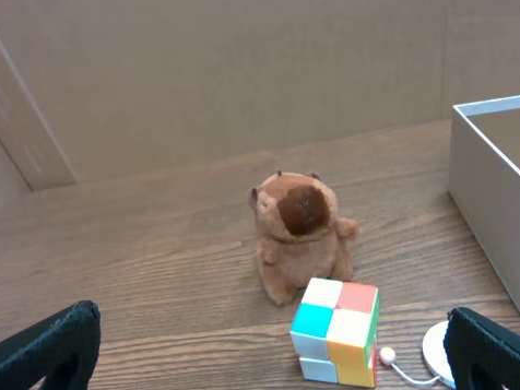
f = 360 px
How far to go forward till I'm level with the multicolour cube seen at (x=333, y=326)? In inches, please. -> 3.8 inches
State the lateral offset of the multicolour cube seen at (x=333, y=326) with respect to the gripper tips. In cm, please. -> 3.8 centimetres right
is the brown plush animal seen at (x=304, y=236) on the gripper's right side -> yep
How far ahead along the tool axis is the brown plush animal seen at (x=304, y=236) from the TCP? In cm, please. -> 16.5 centimetres
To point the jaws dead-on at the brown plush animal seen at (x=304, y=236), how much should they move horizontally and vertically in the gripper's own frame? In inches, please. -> 0.9 inches right / 3.1 inches down
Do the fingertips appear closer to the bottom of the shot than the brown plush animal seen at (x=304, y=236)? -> yep
